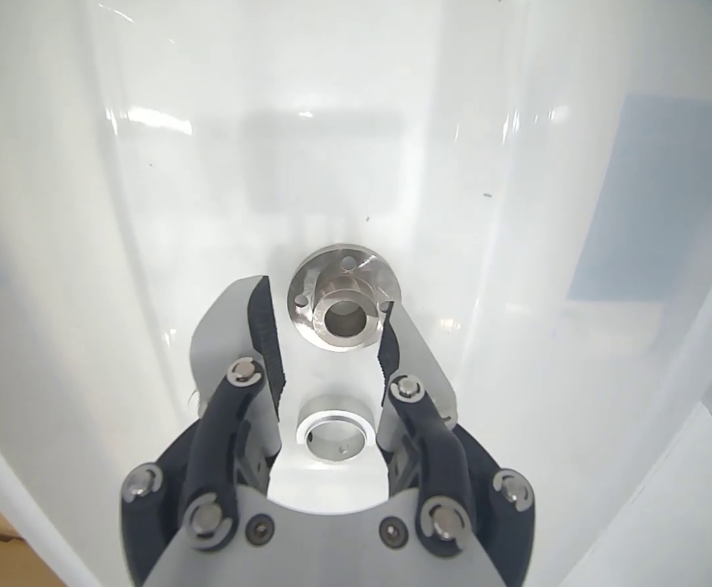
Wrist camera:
Q: Report the point-to-point distance between the point at (86, 422) and the metal flanged hub seen at (343, 307).
A: 20.2 cm
Q: Any idea how far the point at (227, 478) is from the point at (168, 200)?
A: 12.8 cm
Q: depth of the point at (86, 422)
A: 18.8 cm
Q: Which one's nearer, the metal flanged hub seen at (343, 307) or the point at (403, 355)?
A: the point at (403, 355)
